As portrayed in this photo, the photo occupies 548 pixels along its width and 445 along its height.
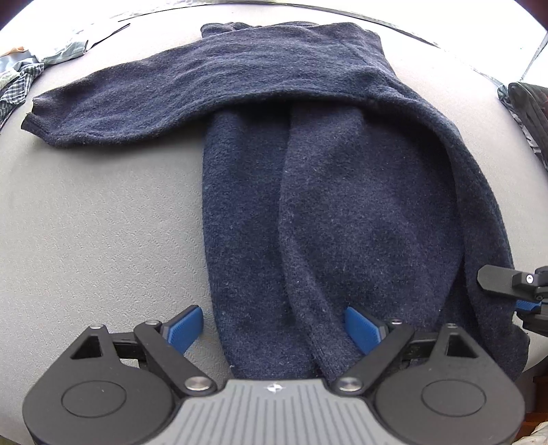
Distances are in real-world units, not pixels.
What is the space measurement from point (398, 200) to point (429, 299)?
0.07m

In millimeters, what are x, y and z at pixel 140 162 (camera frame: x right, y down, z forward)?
(-113, -74, 188)

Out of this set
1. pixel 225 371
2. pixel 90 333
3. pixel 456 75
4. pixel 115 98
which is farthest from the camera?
pixel 456 75

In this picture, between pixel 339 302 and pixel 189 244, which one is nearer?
pixel 339 302

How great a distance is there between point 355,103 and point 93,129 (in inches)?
9.52

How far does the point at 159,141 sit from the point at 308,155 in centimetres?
13.1

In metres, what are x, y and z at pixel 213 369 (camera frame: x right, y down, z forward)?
(-0.037, 0.075, 0.144)

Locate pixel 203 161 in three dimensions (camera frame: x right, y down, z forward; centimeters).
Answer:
(-5.2, -6.6, 18.0)

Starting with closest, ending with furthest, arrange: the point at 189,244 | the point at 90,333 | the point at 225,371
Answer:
1. the point at 90,333
2. the point at 225,371
3. the point at 189,244

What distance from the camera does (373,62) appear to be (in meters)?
0.21

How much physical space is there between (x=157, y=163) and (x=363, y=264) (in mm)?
176

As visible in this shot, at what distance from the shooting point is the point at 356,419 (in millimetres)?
46

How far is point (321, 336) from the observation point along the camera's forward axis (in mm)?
135

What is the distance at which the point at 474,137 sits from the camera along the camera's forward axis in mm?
276

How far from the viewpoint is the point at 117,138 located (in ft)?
0.59

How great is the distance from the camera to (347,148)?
17.2 cm

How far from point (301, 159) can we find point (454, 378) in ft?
0.51

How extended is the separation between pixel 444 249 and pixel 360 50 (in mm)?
236

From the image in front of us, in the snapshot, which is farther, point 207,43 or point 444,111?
point 444,111

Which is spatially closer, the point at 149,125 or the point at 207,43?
the point at 149,125

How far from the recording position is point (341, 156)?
0.17 m

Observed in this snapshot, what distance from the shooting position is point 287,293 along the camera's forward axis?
14.7 cm

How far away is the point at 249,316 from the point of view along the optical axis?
0.14 metres
